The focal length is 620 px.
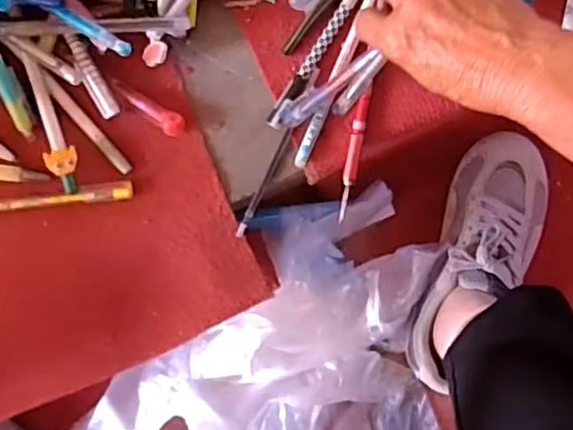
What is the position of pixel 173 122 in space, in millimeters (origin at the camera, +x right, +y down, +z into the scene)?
(-75, -64, 438)

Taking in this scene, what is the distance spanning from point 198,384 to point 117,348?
0.130 m

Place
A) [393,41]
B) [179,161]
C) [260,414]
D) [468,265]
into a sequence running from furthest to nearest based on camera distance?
1. [260,414]
2. [468,265]
3. [179,161]
4. [393,41]

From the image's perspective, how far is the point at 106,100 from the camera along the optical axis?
0.441m

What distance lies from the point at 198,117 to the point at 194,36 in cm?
5.6

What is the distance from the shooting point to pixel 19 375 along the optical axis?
50.4 centimetres

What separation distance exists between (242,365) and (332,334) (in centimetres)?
8.2

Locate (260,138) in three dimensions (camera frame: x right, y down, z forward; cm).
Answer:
(-1.6, -5.5, 44.6)

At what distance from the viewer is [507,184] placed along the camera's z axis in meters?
0.554

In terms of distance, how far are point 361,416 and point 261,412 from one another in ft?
0.323

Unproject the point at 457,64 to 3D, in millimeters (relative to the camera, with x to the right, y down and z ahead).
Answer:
(89, -79, 310)

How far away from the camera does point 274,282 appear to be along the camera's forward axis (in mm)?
555

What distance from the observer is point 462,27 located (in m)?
0.306

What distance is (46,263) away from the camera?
463mm

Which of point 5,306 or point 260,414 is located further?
point 260,414

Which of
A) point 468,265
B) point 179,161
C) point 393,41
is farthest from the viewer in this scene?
point 468,265

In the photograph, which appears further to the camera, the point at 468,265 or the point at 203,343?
the point at 203,343

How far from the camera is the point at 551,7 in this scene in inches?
16.42

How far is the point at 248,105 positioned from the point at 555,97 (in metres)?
0.223

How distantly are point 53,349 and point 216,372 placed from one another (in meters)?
0.152

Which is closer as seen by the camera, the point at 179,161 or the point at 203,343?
the point at 179,161

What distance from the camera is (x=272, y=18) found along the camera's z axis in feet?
1.430

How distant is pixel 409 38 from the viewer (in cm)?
31.8
